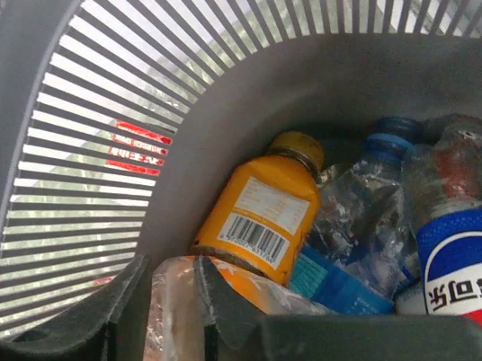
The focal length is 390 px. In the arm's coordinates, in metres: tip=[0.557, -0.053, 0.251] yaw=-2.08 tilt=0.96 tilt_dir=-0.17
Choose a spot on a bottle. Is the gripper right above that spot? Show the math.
Bottle: pixel (258, 222)
Going straight down, the gripper lands at: (233, 249)
Error right in the image ≈ 0.011 m
Error up in the image ≈ 0.015 m
Image right, in the arm's axes = (cos(yaw), sin(yaw)) = (cos(-2.08), sin(-2.08)) = (-0.487, -0.873)
Image up, in the arm's axes = (-sin(yaw), cos(yaw)) = (0.873, -0.487)
Move = error right × image right + error up × image up = 0.011 × (-0.487, -0.873) + 0.015 × (0.873, -0.487) = (0.008, -0.017) m
Target = tip + move = (0.557, -0.053) + (0.008, -0.017) = (0.565, -0.070) m
Distance to move = √(0.008² + (-0.017)²) = 0.019 m
Lined up (within 0.02 m)? 0.019 < 0.02, so yes
